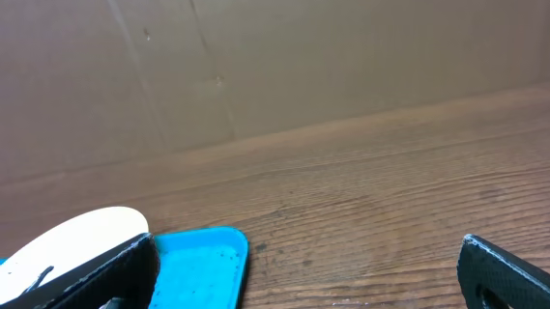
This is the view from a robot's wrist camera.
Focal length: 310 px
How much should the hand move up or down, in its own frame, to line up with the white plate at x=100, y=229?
down: 20.9 cm
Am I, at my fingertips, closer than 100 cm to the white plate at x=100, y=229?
yes
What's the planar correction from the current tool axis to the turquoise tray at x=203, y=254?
left: 11.9 cm; down: 20.1 cm
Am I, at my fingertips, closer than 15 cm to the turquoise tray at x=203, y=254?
no
